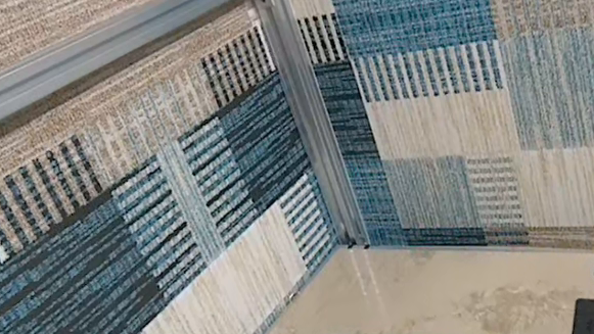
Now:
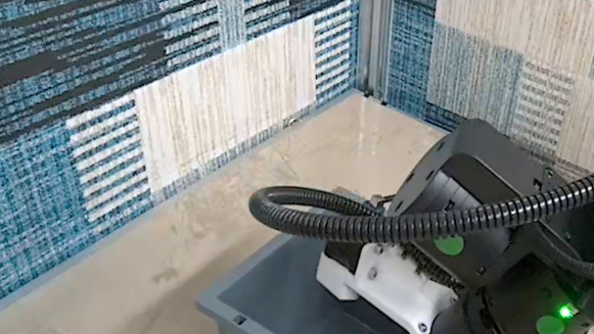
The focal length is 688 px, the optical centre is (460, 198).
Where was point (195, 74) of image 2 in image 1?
[191, 293]
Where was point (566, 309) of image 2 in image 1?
moved
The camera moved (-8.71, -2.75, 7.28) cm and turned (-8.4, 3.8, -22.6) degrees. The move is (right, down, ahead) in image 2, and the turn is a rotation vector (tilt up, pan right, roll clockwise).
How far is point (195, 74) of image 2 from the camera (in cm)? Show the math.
In image 1: (191, 293)
Lens distortion: small, but non-square pixels can throw off triangulation
Depth: about 69.5 cm
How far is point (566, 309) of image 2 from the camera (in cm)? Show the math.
In image 1: it moved, so can't triangulate
Depth: about 35.9 cm
